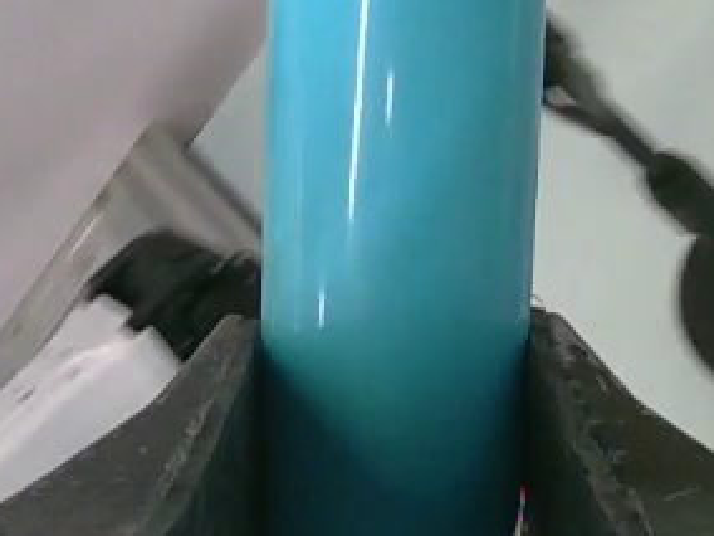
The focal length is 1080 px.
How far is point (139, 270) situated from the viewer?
2.012 ft

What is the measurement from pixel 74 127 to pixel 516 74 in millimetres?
811

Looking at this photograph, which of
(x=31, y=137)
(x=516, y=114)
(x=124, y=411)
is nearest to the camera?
(x=516, y=114)

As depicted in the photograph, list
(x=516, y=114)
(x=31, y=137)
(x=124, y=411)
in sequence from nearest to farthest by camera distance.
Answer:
(x=516, y=114) < (x=124, y=411) < (x=31, y=137)

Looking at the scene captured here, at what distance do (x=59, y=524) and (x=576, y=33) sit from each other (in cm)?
62.2

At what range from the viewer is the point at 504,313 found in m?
0.123

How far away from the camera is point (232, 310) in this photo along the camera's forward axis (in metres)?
0.598

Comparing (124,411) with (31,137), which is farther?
(31,137)

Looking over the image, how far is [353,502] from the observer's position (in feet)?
0.400

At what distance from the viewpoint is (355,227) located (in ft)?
0.387

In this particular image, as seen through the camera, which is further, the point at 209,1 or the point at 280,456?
the point at 209,1

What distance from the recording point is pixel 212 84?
93.4 centimetres

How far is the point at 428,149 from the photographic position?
4.57 inches

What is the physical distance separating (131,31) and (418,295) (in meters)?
0.795

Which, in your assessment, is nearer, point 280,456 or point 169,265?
point 280,456

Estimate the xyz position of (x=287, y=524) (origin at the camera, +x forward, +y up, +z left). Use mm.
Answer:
(126, -29, 8)

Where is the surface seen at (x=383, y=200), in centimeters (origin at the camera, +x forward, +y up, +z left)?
(11.7, 0.7, -0.3)

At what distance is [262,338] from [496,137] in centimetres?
3.6

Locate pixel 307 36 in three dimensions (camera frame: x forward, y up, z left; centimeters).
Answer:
(11.8, 2.6, 0.5)

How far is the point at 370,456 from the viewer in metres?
0.121

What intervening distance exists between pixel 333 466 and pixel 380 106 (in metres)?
0.040

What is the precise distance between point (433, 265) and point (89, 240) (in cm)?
82.9

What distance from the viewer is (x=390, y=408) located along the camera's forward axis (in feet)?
0.393
